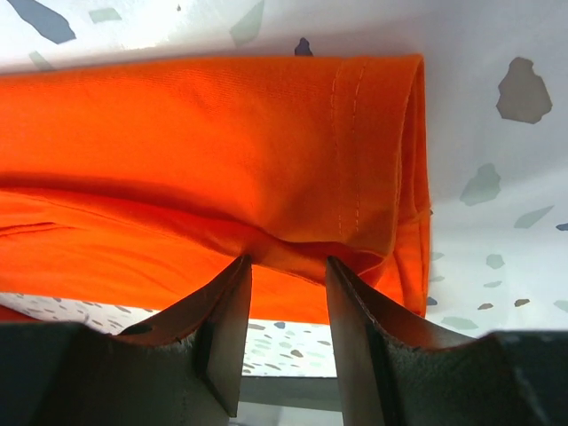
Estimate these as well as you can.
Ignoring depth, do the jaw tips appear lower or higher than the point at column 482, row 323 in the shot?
Higher
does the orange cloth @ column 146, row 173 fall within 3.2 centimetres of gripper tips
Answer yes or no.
No
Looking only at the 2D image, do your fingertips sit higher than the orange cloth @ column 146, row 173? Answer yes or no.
No
